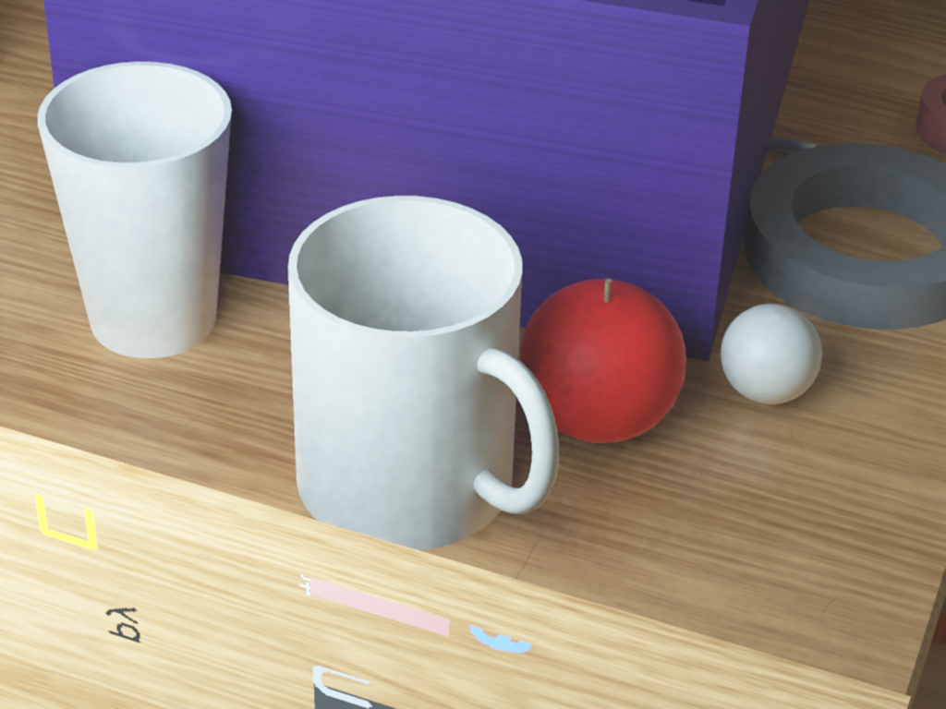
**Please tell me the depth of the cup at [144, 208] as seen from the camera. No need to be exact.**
around 34 inches

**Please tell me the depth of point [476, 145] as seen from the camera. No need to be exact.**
around 36 inches

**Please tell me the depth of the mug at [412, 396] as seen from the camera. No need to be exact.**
around 31 inches

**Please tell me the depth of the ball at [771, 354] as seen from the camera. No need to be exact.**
around 35 inches

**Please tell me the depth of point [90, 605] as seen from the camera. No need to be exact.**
around 24 inches

